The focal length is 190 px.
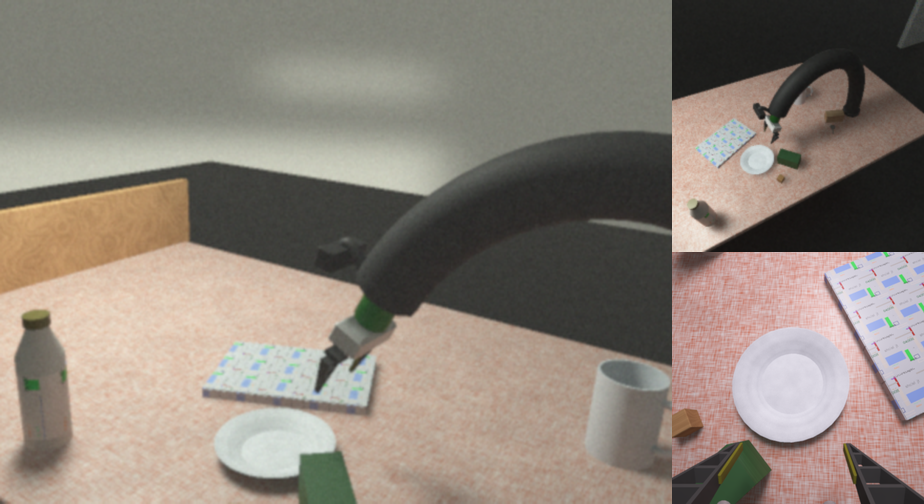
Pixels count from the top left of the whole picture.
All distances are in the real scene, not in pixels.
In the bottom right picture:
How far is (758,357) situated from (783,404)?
69mm

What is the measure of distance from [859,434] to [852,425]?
0.013m

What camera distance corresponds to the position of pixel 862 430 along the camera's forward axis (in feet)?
0.715

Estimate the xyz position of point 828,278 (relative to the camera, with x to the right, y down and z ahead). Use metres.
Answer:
(0.044, -0.140, 0.259)

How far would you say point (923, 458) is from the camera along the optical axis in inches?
7.95

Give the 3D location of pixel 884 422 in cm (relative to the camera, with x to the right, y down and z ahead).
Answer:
(10.5, 5.4, 21.7)

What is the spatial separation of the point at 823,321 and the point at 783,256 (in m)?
0.132

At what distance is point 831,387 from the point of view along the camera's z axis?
8.88 inches

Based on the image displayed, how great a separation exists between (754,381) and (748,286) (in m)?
0.151

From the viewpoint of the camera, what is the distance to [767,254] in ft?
0.988

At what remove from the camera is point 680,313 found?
29.2 centimetres

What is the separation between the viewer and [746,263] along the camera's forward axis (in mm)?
301

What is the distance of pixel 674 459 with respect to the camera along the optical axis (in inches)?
9.40

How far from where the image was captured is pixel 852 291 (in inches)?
9.84

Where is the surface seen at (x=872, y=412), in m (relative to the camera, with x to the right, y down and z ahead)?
(0.092, 0.042, 0.221)

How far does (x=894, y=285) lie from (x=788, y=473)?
0.916 feet

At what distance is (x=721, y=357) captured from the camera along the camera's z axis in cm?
26.5
